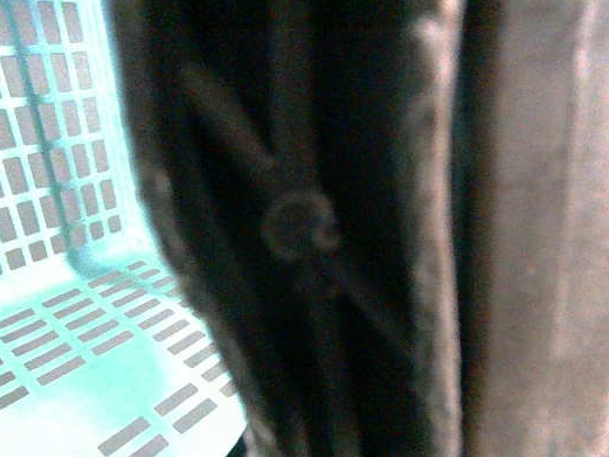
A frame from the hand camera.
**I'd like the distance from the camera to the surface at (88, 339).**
I'd say 259 mm.

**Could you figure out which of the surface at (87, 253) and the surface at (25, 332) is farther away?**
The surface at (87, 253) is deeper.

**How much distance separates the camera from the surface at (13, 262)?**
Looks like 286 mm.

